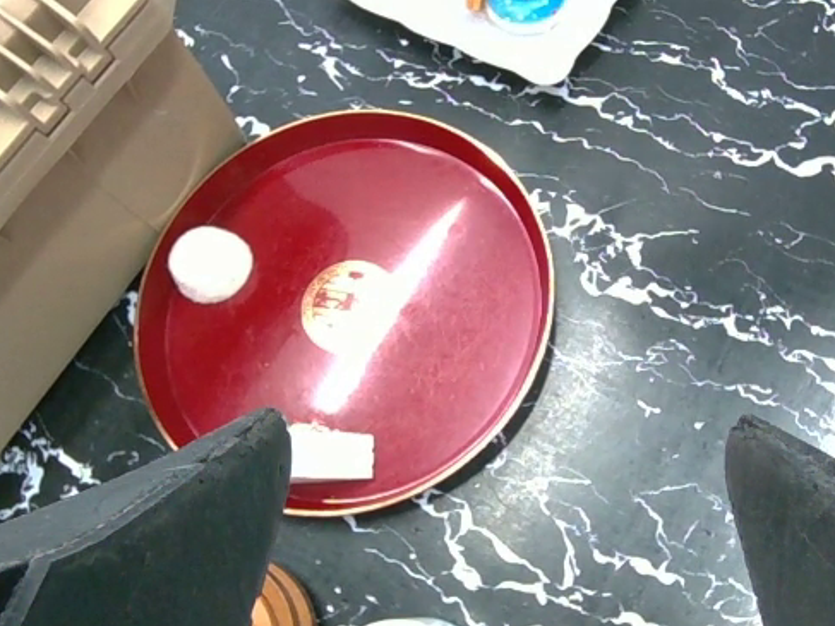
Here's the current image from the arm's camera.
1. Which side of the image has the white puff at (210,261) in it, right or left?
Left.
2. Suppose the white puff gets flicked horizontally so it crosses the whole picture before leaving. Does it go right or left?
Right.
